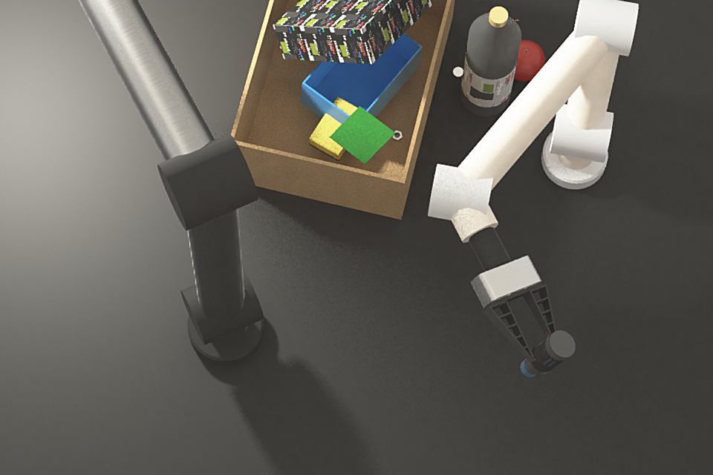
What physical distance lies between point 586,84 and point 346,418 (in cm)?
68.1

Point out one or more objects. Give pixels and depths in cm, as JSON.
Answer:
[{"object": "bottle", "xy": [490, 62], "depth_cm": 336.9}]

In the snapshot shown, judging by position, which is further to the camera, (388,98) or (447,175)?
(388,98)

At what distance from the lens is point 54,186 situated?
3.521 meters

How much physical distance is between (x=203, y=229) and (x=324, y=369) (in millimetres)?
660

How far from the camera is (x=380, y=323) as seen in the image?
3442mm

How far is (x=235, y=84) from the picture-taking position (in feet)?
11.786

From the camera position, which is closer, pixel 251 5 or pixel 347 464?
pixel 347 464

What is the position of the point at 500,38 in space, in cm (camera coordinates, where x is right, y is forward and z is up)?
(23.5, 332.9, 32.7)

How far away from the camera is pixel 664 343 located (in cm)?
343.6

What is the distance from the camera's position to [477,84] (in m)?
3.467

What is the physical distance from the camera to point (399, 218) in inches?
137.94

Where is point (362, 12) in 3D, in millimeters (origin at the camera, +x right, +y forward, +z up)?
(9, 3356, 371)

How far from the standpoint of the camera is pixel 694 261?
11.441ft

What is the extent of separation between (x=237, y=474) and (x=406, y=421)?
29.4cm

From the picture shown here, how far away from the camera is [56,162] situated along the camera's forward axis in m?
3.536

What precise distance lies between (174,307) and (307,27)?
0.525 metres

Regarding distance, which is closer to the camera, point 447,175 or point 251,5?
point 447,175
